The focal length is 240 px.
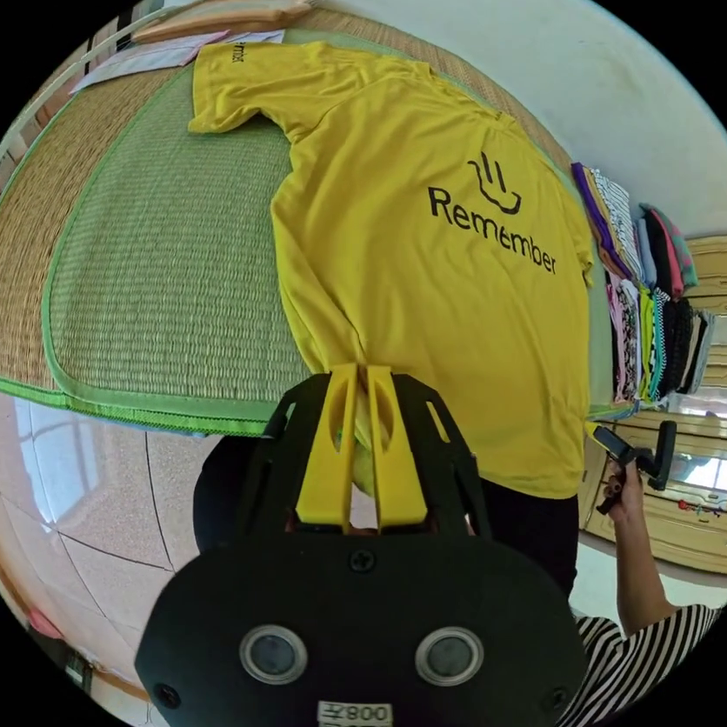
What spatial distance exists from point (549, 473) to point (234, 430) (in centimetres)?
41.1

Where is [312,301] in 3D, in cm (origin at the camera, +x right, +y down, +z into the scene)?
(-3.7, -4.5, 17.1)

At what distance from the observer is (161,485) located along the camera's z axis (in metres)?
0.517

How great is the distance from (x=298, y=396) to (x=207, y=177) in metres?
0.206

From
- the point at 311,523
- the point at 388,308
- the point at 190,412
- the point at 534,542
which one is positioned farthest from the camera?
the point at 534,542

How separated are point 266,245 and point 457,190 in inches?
9.22

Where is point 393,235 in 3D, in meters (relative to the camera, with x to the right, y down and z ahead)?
(0.027, -0.115, 0.201)

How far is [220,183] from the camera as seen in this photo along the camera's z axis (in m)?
0.150

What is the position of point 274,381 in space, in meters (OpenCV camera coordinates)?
(-0.062, 0.012, 0.162)

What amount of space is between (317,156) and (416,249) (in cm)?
12.7

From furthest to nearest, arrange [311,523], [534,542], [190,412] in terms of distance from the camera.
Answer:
[534,542] > [190,412] > [311,523]

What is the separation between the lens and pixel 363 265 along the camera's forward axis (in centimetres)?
18.8

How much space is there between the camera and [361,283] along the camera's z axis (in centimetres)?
18.6

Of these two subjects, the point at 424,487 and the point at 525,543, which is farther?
the point at 525,543

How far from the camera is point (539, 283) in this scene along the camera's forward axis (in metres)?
0.296

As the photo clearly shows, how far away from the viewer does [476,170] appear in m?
0.256

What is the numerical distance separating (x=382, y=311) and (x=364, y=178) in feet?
0.436

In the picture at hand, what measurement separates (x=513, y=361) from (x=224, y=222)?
1.052 feet

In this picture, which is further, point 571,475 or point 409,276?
point 571,475

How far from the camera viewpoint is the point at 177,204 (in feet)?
0.452

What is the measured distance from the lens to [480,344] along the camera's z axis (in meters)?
0.238

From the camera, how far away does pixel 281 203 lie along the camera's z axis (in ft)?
0.539

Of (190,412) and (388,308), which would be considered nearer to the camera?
(190,412)
